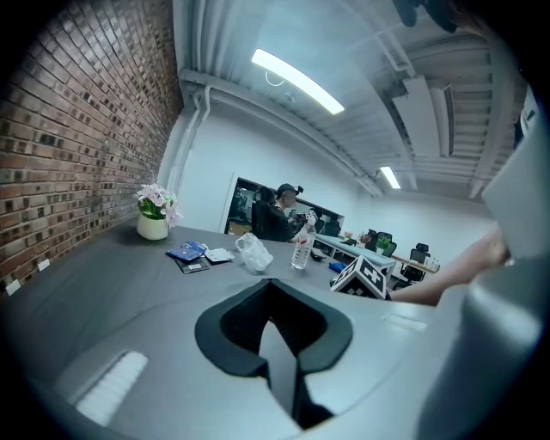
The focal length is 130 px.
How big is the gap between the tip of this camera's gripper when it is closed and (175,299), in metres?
0.243

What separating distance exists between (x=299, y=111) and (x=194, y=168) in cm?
222.0

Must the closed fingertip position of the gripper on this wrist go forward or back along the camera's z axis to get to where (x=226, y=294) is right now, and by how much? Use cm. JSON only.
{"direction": "forward", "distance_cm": 16.5}

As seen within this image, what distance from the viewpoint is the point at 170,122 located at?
1.459m

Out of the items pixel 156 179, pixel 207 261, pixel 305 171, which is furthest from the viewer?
pixel 305 171

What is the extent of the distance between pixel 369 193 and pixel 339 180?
4.328ft

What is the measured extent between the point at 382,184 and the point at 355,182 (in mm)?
898

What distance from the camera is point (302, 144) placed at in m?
2.713

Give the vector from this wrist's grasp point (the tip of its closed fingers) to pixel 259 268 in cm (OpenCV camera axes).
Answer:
(-4.4, 11.8, 31.0)

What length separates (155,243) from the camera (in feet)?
1.200

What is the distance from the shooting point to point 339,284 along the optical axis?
0.559 feet

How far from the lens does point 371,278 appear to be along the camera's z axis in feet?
0.510

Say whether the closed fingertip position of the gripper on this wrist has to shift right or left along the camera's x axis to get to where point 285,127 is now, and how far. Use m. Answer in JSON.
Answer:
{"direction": "right", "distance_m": 0.269}

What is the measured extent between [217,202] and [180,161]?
0.922 meters

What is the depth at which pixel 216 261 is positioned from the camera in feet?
1.319

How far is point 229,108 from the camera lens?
1.923 m

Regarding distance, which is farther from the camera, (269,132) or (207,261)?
(269,132)

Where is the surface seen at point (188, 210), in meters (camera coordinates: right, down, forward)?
(-1.379, -0.132, 2.001)

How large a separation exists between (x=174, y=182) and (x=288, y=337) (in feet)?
7.446

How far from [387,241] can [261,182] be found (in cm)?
236.7

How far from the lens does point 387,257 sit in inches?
56.38

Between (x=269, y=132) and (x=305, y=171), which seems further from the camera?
(x=305, y=171)

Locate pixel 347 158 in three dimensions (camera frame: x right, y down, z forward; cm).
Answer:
(200.1, -153.2, 288.6)

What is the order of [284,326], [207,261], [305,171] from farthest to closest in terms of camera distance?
[305,171] → [207,261] → [284,326]

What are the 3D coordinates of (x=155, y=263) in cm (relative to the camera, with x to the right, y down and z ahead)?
(-31.0, 12.4, 27.6)

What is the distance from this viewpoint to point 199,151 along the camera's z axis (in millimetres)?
1887

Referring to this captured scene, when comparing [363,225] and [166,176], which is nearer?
[166,176]
